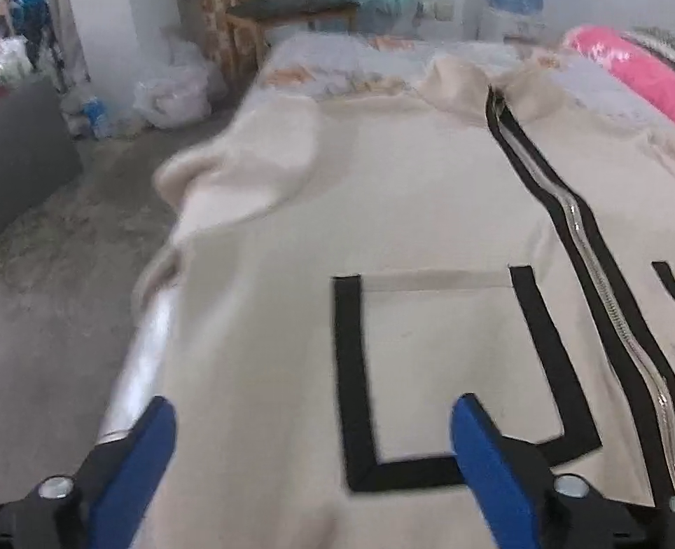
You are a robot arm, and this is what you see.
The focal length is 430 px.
Hey, which is nearer the camera, the wooden chair at (283, 12) or point (155, 123)?
(A) point (155, 123)
(B) the wooden chair at (283, 12)
B
I'd like to know which is nearer the camera: point (349, 247) or point (188, 15).
(A) point (188, 15)
(B) point (349, 247)
B
Work out how far point (398, 463) is from the cream zip-up jacket at (423, 238).
(A) 14 cm
(B) 10 cm
A
Need the farther of point (24, 32) and the cream zip-up jacket at (423, 238) from the camera.
(A) point (24, 32)
(B) the cream zip-up jacket at (423, 238)
A
